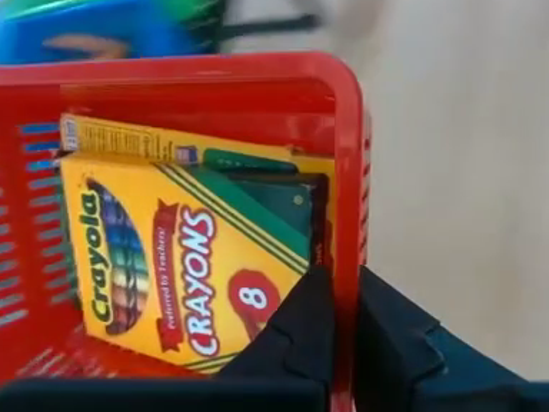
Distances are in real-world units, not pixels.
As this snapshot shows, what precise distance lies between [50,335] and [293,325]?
0.156 m

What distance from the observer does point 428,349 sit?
0.065 meters

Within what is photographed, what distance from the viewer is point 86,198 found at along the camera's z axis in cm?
17.0

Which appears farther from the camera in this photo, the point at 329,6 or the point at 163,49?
the point at 329,6

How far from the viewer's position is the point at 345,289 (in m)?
0.088

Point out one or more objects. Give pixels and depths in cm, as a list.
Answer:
- red basket (2, 243): 18.1 cm

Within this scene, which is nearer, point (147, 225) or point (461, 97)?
point (147, 225)

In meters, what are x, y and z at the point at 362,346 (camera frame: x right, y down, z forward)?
(0.016, 0.025, 0.083)

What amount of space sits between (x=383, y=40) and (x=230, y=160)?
1.102 ft

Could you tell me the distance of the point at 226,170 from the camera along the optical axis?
14.7 cm

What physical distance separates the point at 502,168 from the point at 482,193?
2.6cm

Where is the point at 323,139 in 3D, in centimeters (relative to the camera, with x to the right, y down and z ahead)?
(1.5, -2.0, 14.0)

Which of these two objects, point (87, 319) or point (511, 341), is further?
point (511, 341)

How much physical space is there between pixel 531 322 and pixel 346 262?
311 millimetres

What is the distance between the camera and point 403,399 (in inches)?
2.42

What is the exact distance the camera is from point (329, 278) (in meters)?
0.096

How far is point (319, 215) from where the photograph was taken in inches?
5.31

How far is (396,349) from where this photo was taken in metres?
0.066
